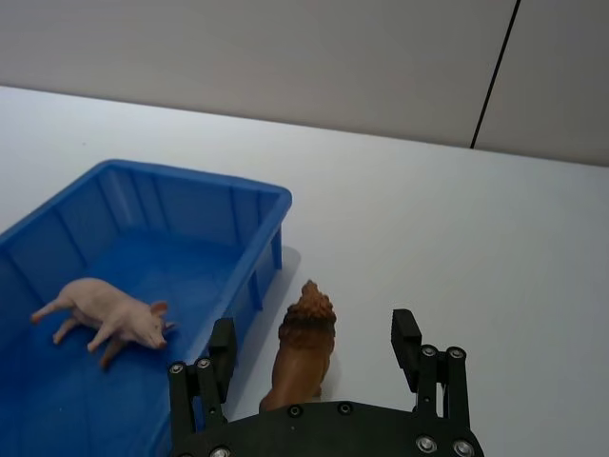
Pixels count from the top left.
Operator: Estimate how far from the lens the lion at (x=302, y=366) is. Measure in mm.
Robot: 207
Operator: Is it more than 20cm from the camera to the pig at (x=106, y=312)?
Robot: yep
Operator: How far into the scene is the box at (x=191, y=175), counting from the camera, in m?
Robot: 0.315
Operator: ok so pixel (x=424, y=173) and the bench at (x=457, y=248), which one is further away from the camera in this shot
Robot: pixel (x=424, y=173)
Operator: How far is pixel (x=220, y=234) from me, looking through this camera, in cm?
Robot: 34.5
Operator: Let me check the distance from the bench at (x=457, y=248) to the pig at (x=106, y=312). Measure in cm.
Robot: 30.2
